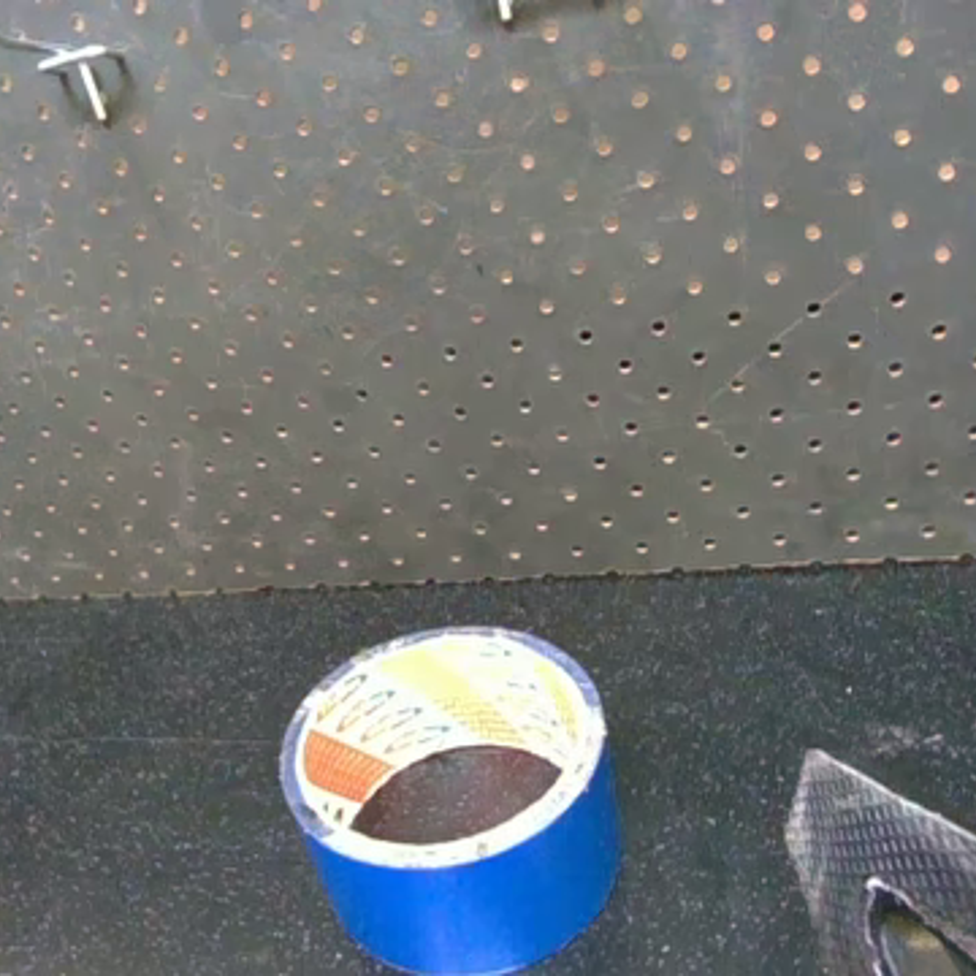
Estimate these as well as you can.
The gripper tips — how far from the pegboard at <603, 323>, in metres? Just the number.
0.257

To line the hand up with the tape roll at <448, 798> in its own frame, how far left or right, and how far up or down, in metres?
right: 0.020, down: 0.150

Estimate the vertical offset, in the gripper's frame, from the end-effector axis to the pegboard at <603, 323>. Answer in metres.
down: 0.024

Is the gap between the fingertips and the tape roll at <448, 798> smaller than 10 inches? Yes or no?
Yes

